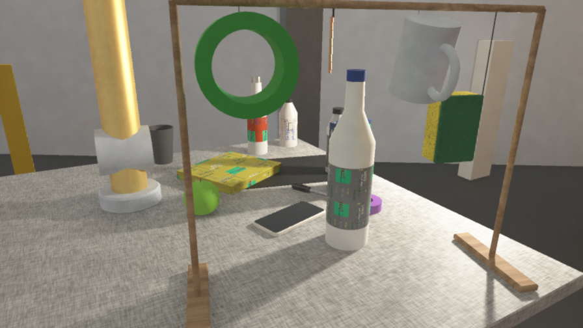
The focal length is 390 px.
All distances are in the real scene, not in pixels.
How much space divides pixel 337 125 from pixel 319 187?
327 millimetres

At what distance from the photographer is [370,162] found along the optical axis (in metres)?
0.63

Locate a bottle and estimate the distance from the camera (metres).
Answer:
(350, 170), 0.620 metres

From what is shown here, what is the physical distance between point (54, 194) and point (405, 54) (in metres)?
0.82

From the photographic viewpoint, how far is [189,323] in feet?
1.58

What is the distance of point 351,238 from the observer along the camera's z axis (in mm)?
660

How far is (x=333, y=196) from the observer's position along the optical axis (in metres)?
0.65

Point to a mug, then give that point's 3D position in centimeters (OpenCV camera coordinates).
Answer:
(425, 59), at (15.4, -12.0, 44.4)

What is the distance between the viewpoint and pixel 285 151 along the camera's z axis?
121.3 centimetres

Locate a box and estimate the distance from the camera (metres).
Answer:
(233,171), 0.964 metres

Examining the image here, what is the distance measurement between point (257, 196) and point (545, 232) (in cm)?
214.1

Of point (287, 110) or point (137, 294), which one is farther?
point (287, 110)

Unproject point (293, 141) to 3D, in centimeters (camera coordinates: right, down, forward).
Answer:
(0.5, -7.3, 125.4)

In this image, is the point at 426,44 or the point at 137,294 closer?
the point at 426,44

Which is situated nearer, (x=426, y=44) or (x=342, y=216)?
(x=426, y=44)

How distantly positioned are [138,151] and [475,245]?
2.149ft

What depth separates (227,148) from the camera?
124.1 centimetres

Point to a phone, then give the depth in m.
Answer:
[289,218], 0.763 m

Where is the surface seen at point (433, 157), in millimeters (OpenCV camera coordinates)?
(204, -9, 555)

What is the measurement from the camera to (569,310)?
1.65 metres

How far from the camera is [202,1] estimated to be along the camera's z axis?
0.41 m
